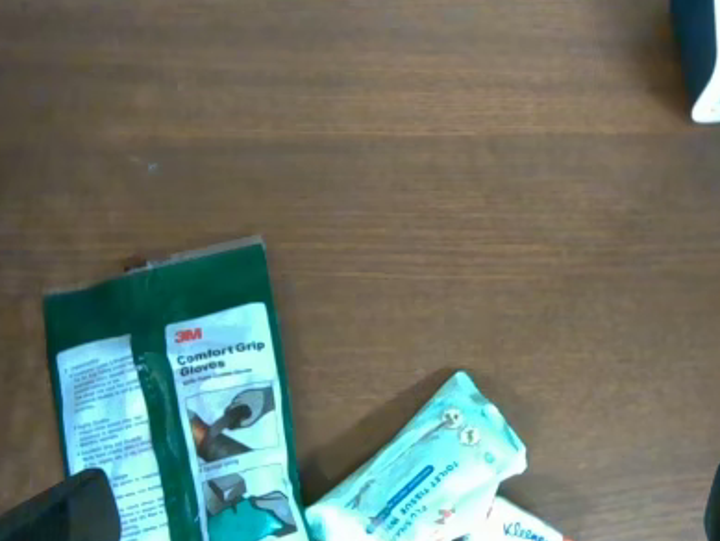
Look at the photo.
The camera depth at the spot at pixel <489, 176> is 40.7 cm.
In camera coordinates, the spot at pixel <174, 104> has a depth of 42.9 cm.
Along the camera's viewing axis, the spot at pixel <104, 56> is 44.1 cm out.
The z-distance from the camera to the spot at pixel <650, 67> is 42.8 cm.
The spot at pixel <663, 25> is at a depth of 43.8 cm.
The spot at pixel <134, 503> is at a depth of 34.2 cm.
